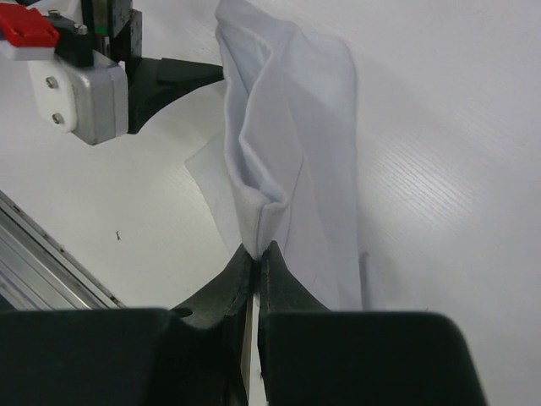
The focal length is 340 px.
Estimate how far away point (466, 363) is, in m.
0.031
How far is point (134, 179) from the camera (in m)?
0.406
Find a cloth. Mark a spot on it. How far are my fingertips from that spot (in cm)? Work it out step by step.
Where the fingertips would meet: at (260, 248), depth: about 14.9 cm
Cloth: at (273, 74), depth: about 27.7 cm
Ahead = object depth - fingertip depth = 27.7 - 14.9 = 12.8 cm
Right of the fingertips: about 0.6 cm
Down from the fingertips: about -12.8 cm
Straight-line distance = sqrt(ahead^2 + right^2 + down^2) = sqrt(12.8^2 + 0.6^2 + (-12.8)^2) = 18.1 cm
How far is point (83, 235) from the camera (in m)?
0.436
